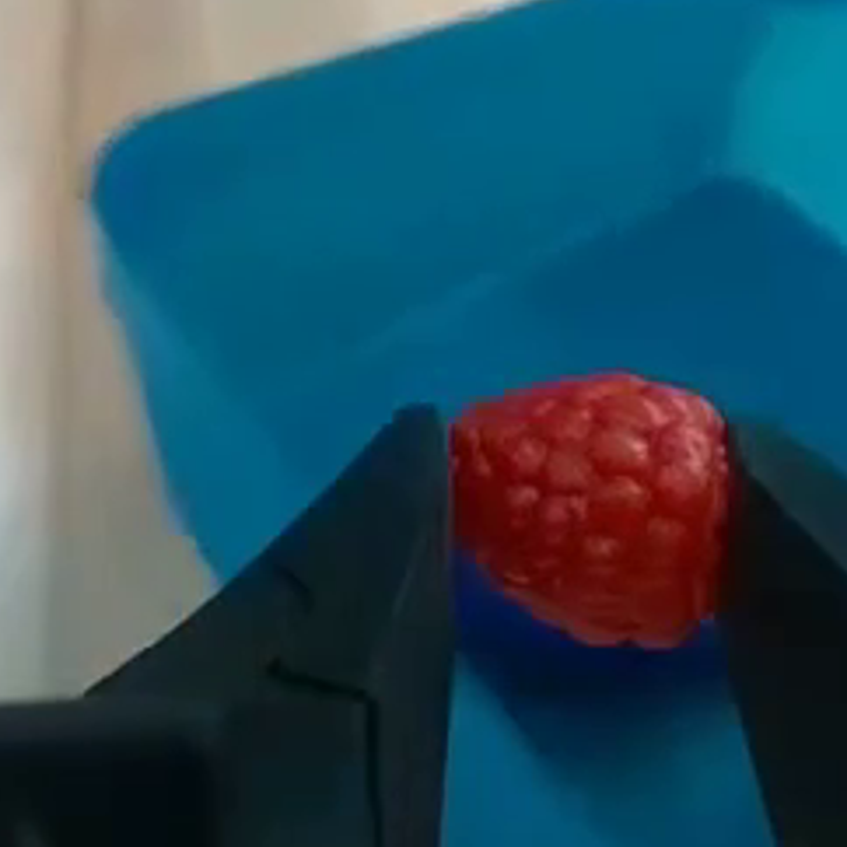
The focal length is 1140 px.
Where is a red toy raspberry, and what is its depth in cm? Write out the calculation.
Position in the image: (586, 456)
Edges: (589, 376), (589, 642)
Size in the image = 642 - 376 = 266 px
Real size ~ 2.4 cm
Depth = focal length * real size / size in the image = 1140 * 2.4 / 266 = 10.3 cm
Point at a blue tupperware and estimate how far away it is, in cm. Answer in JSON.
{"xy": [740, 176], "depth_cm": 28.2}
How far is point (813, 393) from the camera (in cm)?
24.0
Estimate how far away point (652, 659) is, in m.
0.188
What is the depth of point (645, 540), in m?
0.096
